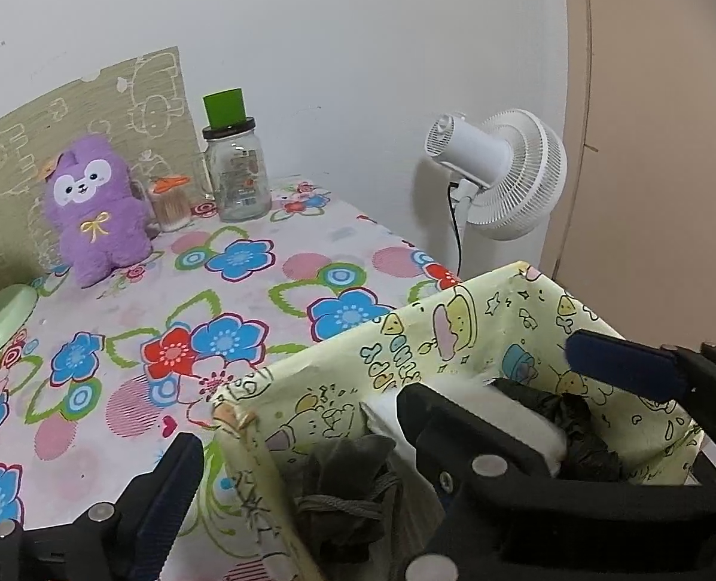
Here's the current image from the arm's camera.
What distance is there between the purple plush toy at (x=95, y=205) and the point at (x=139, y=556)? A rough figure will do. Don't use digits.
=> Forty-seven centimetres.
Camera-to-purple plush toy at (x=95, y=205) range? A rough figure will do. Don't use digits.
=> Thirty-eight centimetres.
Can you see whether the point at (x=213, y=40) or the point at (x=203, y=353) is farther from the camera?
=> The point at (x=213, y=40).
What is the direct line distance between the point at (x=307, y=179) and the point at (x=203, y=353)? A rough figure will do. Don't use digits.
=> Forty-seven centimetres.
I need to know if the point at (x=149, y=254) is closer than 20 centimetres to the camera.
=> Nope.
